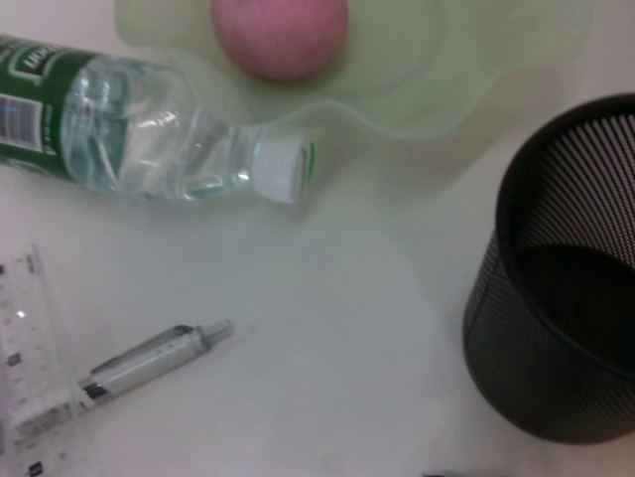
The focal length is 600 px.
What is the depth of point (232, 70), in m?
0.296
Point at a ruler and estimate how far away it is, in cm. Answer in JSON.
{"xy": [43, 401], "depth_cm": 24.3}
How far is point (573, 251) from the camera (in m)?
0.249
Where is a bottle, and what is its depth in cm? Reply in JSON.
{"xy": [115, 124], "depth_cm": 24.7}
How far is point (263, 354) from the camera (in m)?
0.251
